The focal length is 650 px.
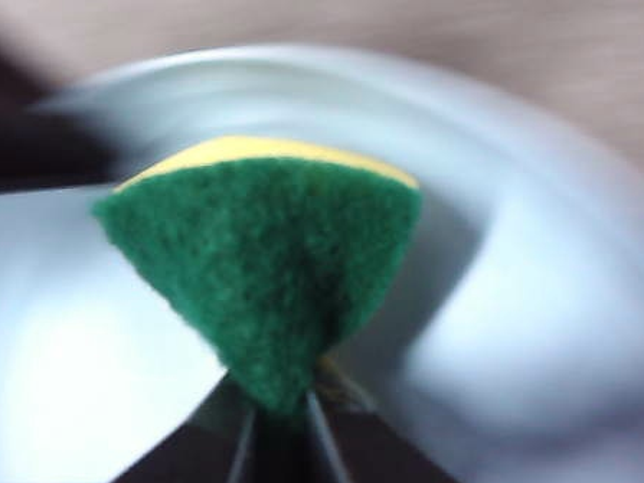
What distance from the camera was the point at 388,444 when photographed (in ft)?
0.329

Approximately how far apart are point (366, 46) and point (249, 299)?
0.223 m

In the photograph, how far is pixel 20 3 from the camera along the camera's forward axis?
388mm

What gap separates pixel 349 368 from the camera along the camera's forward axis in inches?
10.50

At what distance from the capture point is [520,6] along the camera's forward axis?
321mm

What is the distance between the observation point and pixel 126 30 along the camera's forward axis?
363mm

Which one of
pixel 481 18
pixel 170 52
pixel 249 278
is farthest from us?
pixel 170 52

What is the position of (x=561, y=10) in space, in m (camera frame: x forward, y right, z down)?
(0.317, 0.113, -0.109)

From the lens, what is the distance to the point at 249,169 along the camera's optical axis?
0.147 meters

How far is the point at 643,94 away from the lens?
29.4 centimetres

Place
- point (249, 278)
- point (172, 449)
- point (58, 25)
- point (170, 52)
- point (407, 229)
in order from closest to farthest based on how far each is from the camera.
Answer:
1. point (172, 449)
2. point (249, 278)
3. point (407, 229)
4. point (170, 52)
5. point (58, 25)

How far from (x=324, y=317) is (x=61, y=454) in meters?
0.166

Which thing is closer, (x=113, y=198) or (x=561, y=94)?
(x=113, y=198)

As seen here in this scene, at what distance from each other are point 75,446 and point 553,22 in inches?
11.18

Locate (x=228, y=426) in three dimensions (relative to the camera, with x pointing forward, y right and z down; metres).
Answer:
(0.113, -0.016, 0.032)

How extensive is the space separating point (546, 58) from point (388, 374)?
164 mm

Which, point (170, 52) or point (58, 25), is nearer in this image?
point (170, 52)

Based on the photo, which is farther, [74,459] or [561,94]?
[561,94]

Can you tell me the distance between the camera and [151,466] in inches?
3.34

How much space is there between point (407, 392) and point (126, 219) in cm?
14.8

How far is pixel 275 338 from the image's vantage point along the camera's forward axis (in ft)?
0.446

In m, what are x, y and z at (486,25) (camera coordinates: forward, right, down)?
(0.321, 0.079, -0.105)

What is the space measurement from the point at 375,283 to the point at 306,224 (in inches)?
0.98
